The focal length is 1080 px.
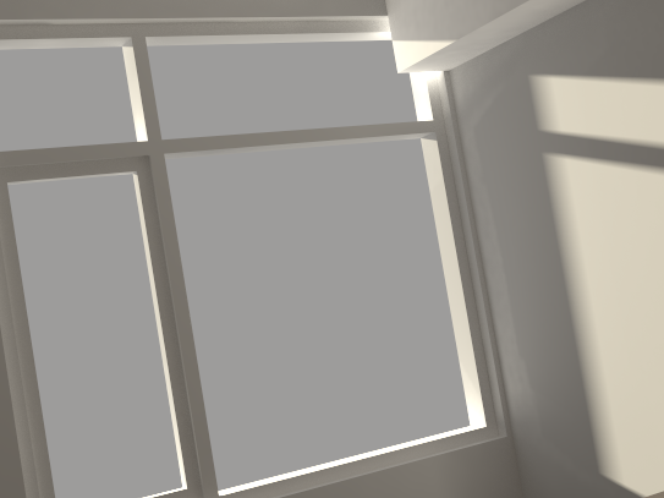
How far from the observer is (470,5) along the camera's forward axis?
4773 mm

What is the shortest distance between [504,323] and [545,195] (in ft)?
2.56

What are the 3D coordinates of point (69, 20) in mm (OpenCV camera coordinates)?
(-1120, -983, 4760)

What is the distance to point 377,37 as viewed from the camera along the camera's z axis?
5.60 meters

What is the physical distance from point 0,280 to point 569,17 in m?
2.64

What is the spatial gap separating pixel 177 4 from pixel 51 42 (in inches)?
22.7

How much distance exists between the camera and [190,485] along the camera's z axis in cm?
482

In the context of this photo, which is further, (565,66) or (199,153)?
(199,153)

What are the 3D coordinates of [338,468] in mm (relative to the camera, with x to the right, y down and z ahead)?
(33, 1027, 5105)

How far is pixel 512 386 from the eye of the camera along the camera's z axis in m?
5.40

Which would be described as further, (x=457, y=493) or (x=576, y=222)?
(x=457, y=493)

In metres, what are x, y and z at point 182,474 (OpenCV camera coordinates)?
(-0.65, 0.99, 4.85)

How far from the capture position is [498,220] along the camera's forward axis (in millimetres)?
5325

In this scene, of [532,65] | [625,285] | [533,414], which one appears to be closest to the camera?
[625,285]

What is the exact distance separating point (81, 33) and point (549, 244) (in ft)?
7.53

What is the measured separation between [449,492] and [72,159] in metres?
2.36

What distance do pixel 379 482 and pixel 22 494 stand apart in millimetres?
1601

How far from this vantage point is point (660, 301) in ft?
14.2

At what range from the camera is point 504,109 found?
5160 mm

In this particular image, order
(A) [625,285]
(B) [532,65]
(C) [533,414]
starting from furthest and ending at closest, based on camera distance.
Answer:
(C) [533,414] → (B) [532,65] → (A) [625,285]

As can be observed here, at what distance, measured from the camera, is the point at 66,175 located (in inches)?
187

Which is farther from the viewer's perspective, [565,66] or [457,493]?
[457,493]

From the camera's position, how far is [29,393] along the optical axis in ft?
15.0
